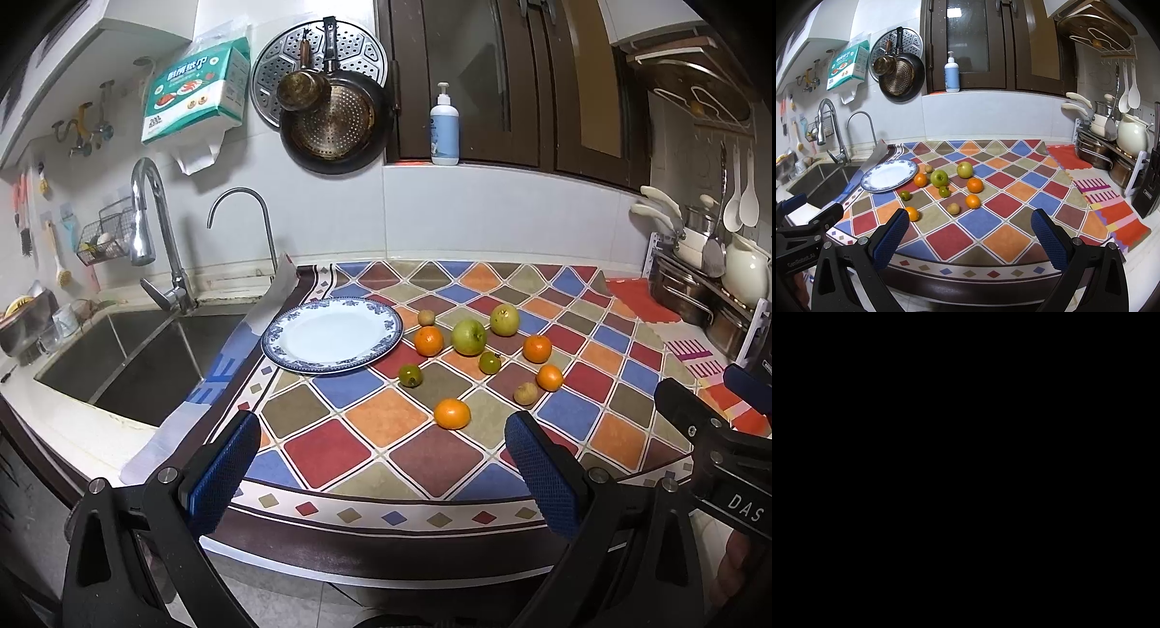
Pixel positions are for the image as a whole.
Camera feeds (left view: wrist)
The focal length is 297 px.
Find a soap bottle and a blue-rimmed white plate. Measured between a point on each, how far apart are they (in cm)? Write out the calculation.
Soap bottle: pixel (444, 129), depth ~ 49.0 cm
Blue-rimmed white plate: pixel (333, 336), depth ~ 45.6 cm
Difference across the image ~ 46.0 cm
Depth difference = 49.0 - 45.6 = 3.4 cm
Total distance = sqrt(difference across the image**2 + depth difference**2) = sqrt(46.0**2 + 3.4**2) = 46.1 cm
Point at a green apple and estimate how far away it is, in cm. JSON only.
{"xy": [468, 337], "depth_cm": 37.8}
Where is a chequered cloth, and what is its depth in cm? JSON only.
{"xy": [338, 454], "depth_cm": 27.2}
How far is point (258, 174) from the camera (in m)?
0.549
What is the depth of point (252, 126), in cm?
48.7
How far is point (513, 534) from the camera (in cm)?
18.1
